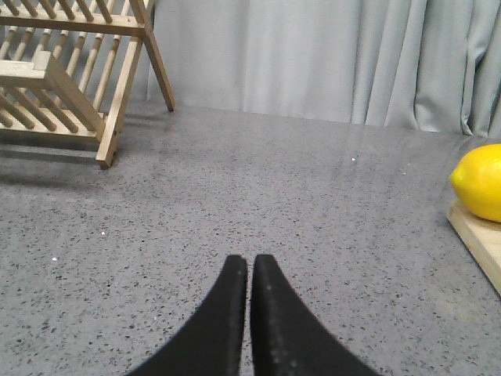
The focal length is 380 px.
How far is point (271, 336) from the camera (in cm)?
7.6
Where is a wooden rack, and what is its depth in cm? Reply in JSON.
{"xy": [34, 88], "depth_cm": 30.7}
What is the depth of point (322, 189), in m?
0.41
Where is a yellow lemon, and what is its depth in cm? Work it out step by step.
Location: (475, 179)
Edge pixels: (475, 150), (475, 214)
Size in pixels = 214 − 150 = 64 px
Actual size ≈ 5.2 cm
Depth = focal length × actual size ÷ size in pixels = 380 × 5.2 ÷ 64 = 30.9 cm
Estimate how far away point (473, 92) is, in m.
0.64
